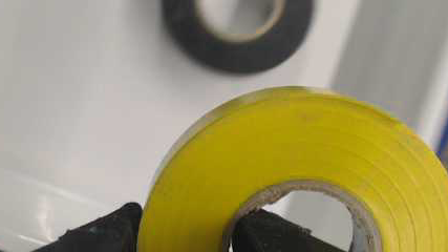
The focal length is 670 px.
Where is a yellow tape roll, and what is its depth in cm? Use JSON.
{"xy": [278, 135], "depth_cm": 13.2}
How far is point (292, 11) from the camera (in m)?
0.283
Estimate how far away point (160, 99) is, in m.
0.304
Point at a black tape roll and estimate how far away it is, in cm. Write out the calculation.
Position in the image: (257, 54)
Opposite edges: (163, 11), (312, 11)
Apparent size = 312 - 163 = 149 px
True size ≈ 6.3 cm
Depth = focal length * true size / apparent size = 670 * 6.3 / 149 = 28.3 cm
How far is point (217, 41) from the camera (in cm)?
28.3
